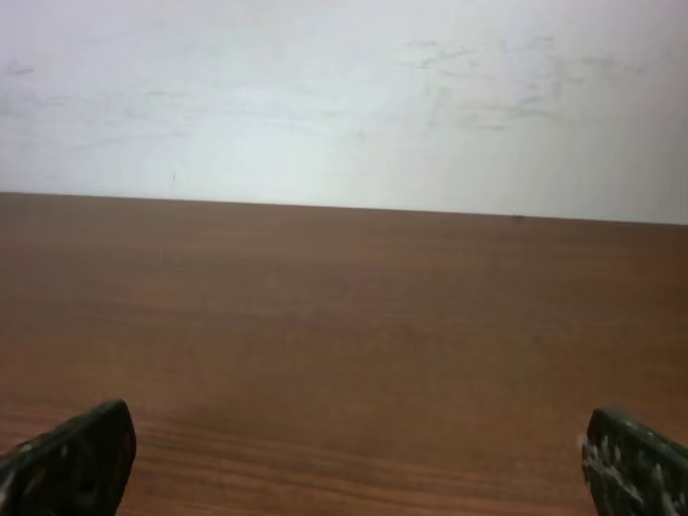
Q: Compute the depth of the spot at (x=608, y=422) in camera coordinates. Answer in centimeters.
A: Roughly 8.5 cm from the viewpoint.
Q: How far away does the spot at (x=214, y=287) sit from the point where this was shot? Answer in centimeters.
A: I'd say 46.9 cm.
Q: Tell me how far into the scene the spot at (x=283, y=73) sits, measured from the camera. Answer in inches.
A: Close to 22.4 in.
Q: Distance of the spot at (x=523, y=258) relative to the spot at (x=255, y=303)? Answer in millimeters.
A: Approximately 292 mm.
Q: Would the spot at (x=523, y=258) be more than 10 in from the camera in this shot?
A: yes
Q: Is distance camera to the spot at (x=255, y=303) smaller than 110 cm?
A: yes
